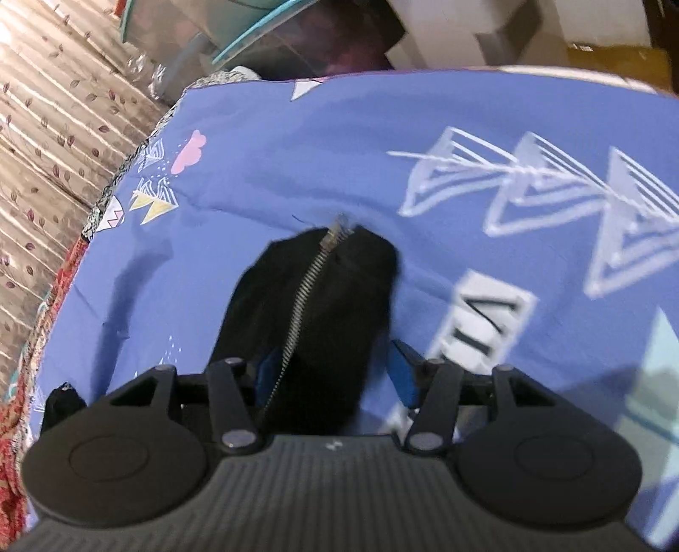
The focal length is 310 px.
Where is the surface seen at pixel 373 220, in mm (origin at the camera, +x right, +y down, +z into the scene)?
(22, -33, 187)

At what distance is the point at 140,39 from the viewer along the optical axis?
688 mm

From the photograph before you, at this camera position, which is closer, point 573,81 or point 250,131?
point 573,81

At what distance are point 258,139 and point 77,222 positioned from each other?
1.030 m

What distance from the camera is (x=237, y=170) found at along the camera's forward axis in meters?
0.374

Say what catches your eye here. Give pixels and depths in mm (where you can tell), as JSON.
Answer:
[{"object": "black-on-white letter panel", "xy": [484, 323], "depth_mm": 117}, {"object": "silver zipper", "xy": [301, 306]}]

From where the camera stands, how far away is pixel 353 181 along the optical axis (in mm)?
222

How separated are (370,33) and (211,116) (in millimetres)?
296

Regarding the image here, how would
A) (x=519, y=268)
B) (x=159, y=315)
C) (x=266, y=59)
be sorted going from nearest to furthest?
1. (x=519, y=268)
2. (x=159, y=315)
3. (x=266, y=59)

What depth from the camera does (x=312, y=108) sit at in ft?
1.100

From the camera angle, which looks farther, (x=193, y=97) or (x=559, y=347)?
(x=193, y=97)

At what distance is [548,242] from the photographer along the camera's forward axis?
11.5 centimetres

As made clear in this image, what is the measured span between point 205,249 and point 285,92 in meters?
0.256

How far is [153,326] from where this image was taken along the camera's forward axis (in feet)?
1.080

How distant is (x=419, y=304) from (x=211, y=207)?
1.096 ft

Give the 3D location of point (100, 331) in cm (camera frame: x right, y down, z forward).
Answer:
(-37.3, 9.1, 39.0)

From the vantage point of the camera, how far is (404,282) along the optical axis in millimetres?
151

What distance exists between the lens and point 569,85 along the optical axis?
14.4 centimetres
